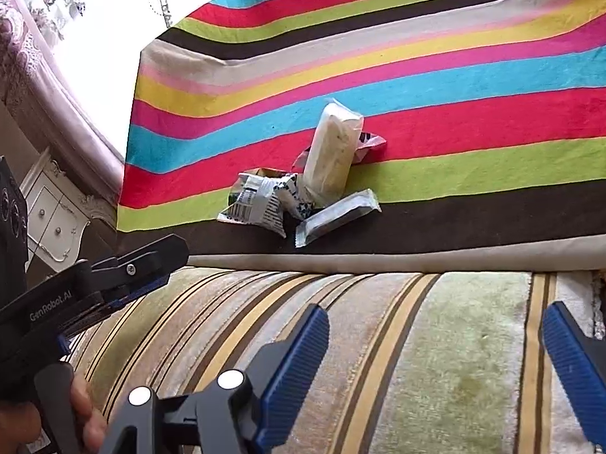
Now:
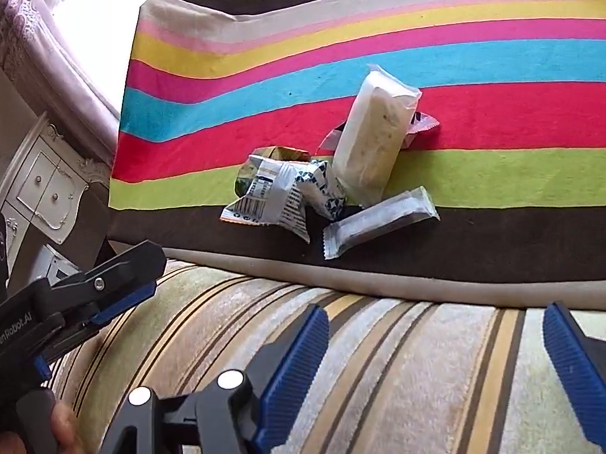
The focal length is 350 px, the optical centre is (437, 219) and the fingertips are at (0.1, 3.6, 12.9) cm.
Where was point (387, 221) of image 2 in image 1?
[340, 214]
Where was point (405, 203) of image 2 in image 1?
[354, 200]
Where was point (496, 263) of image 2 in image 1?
[422, 240]
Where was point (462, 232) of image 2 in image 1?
[398, 219]
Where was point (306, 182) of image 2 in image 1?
[281, 190]
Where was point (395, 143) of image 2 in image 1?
[347, 156]
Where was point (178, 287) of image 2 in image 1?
[182, 278]
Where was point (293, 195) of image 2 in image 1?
[272, 201]
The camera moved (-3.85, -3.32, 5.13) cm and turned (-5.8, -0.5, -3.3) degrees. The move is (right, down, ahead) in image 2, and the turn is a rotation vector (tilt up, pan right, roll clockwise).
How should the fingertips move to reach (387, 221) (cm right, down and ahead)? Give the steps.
In image 1: (340, 214)
Lens distortion: small
Without the rotation = (340, 214) rotated by (5.8, 0.5, 3.3) degrees = (344, 173)
Disparity in y = 173 - 221 = -48 px
Pixels from centre = 173 - 219 = -46 px
Depth = (focal length × move down - pixels from centre × move ahead) / disparity = (350 × (-3.32) - (-46) × 5.13) / (-48) = (-1162 - (-235.98)) / (-48) = -926.02 / (-48) = 19.3 cm
Right of the camera = (x - centre x) × depth / focal length = (387 - 437) × 19.3 / 350 = -2.8 cm
Down from the camera = (y - centre y) × depth / focal length = (221 - 219) × 19.3 / 350 = 0.1 cm
Offset = (right, down, depth) - fingertips = (-2.8, 0.1, 19.3) - (0.1, 3.6, 12.9) = (-2.9, -3.5, 6.4) cm
Would the fingertips close on that exact spot? no
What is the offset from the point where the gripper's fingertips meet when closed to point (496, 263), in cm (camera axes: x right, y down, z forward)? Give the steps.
In image 1: (422, 240)
Lens distortion: small
Without the rotation = (422, 240) rotated by (5.8, 0.5, 3.3) degrees = (425, 204)
Disparity in x = 425 - 496 = -71 px
Pixels from centre = 425 - 437 = -12 px
Depth = (focal length × move right - pixels from centre × move ahead) / disparity = (350 × (-3.85) - (-12) × 5.13) / (-71) = (-1347.5 - (-61.56)) / (-71) = -1285.94 / (-71) = 18.1 cm
Right of the camera = (x - centre x) × depth / focal length = (496 - 437) × 18.1 / 350 = 3.1 cm
Down from the camera = (y - centre y) × depth / focal length = (263 - 219) × 18.1 / 350 = 2.3 cm
Offset = (right, down, depth) - fingertips = (3.1, 2.3, 18.1) - (0.1, 3.6, 12.9) = (3.0, -1.3, 5.2) cm
Would the fingertips close on that exact spot? no
